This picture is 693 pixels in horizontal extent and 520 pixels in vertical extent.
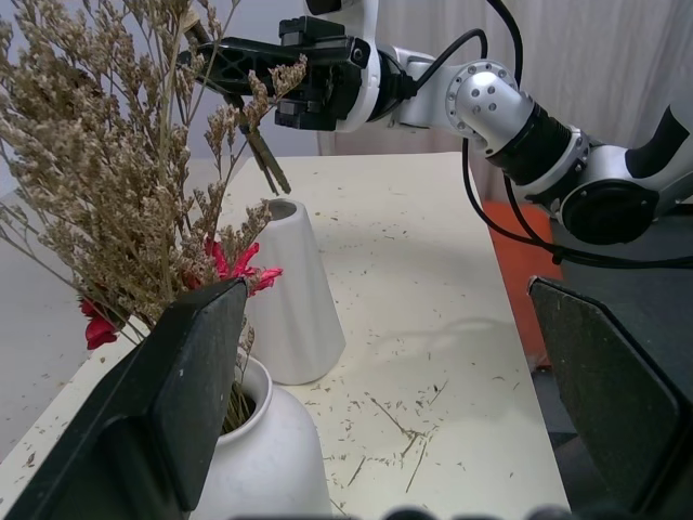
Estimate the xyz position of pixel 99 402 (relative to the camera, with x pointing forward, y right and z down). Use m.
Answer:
(0.061, -0.035, 0.020)

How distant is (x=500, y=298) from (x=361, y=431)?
200mm

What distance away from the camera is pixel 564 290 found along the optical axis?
9.2 cm

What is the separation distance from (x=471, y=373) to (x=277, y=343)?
159mm

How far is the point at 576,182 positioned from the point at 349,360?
237 mm

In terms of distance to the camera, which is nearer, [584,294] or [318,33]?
[584,294]

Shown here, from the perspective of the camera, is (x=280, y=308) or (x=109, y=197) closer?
(x=109, y=197)

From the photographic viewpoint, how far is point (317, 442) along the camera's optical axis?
20.7cm

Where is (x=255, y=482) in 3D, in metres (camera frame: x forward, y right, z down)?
(0.170, -0.036, 0.089)

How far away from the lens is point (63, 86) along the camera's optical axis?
119mm

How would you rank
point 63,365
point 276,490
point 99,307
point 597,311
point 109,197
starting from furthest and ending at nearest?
1. point 63,365
2. point 276,490
3. point 99,307
4. point 109,197
5. point 597,311

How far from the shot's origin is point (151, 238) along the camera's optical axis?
123mm

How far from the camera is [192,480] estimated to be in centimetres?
7.0

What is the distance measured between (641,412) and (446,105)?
0.305 meters

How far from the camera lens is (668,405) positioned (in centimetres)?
6.0

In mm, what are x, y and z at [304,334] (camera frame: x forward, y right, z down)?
(321, -31, 54)

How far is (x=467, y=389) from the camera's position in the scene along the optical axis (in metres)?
0.335

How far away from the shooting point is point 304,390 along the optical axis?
34.5 centimetres

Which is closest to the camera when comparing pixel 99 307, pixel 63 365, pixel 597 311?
pixel 597 311

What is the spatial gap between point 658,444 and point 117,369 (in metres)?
0.082

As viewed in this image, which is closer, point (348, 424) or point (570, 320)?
point (570, 320)

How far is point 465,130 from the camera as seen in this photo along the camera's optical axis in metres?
0.342

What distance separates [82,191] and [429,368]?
30.3 cm
